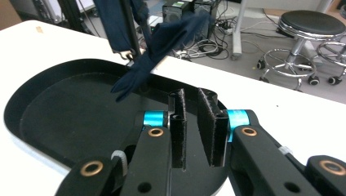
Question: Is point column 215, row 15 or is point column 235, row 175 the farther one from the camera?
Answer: point column 215, row 15

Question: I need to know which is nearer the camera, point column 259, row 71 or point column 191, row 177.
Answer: point column 191, row 177

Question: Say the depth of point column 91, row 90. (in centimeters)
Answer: 28.2

